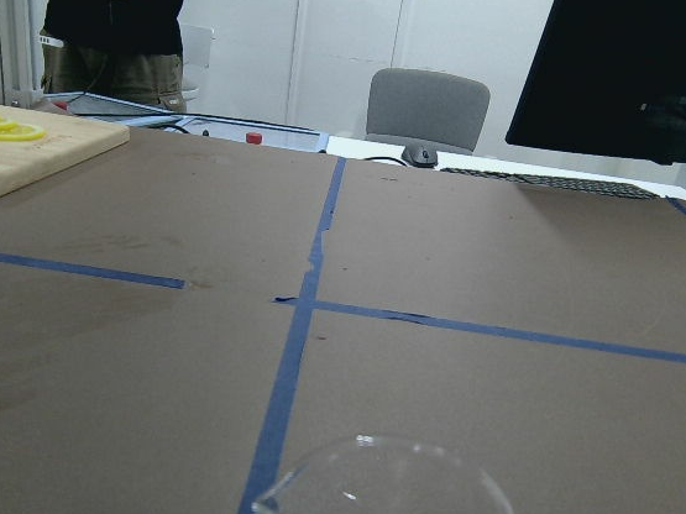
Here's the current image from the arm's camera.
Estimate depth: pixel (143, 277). 332 millimeters
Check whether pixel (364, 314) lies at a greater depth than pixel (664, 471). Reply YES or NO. YES
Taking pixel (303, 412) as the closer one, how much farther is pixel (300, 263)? 146 millimeters
